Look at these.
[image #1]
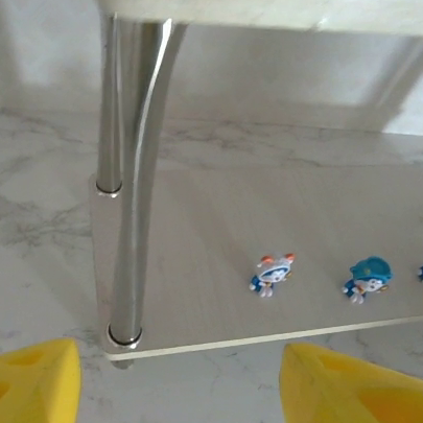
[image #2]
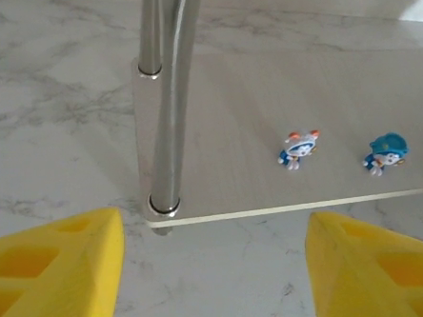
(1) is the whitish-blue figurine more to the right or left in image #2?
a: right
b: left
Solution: a
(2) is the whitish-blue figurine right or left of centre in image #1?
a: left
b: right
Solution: b
